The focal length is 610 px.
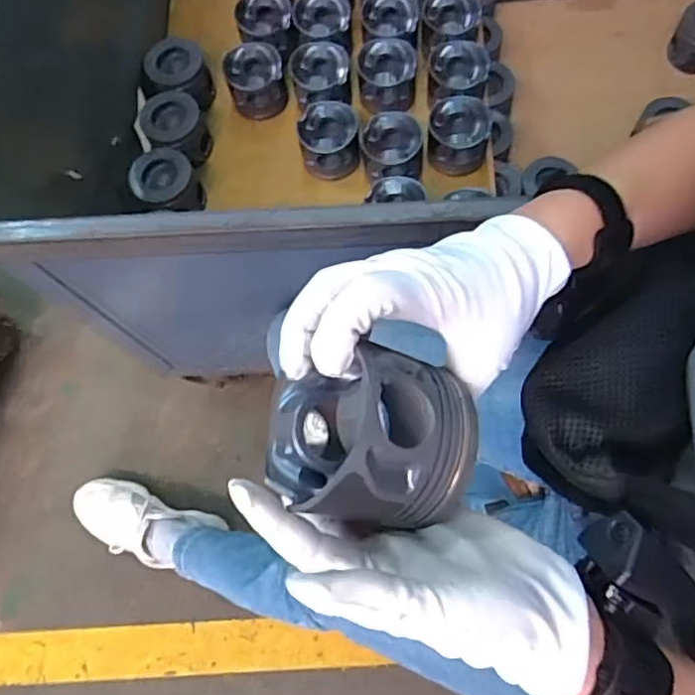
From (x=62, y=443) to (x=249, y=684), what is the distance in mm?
545

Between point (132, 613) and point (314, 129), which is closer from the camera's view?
point (314, 129)

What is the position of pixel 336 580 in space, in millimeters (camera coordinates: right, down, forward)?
(-4, 89, 238)

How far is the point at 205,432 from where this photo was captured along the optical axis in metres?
1.133

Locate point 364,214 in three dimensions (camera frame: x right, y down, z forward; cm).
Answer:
(1.4, -10.5, 48.1)

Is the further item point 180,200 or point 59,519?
point 59,519

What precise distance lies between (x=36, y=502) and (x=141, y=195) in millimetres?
621

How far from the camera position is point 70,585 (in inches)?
41.85

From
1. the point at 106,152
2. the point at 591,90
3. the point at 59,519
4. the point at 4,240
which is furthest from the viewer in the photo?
the point at 59,519

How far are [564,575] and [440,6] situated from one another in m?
0.903

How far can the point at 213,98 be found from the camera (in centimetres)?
94.3

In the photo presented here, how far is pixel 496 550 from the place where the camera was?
0.974 ft

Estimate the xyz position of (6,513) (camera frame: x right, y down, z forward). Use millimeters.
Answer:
(-601, 293, 1110)

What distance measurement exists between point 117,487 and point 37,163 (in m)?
0.525

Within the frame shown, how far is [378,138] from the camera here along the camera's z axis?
87.7 centimetres

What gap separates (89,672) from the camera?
1022 mm

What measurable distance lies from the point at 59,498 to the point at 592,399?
3.477ft

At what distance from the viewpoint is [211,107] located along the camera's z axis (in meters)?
0.947

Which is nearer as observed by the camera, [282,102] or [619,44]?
[282,102]

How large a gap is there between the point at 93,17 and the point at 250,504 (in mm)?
1058

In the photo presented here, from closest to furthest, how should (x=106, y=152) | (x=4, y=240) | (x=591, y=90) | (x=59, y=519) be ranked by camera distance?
(x=4, y=240) < (x=106, y=152) < (x=591, y=90) < (x=59, y=519)

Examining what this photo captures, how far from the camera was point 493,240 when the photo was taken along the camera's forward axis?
33.9 centimetres

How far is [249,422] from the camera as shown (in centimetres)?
115.7
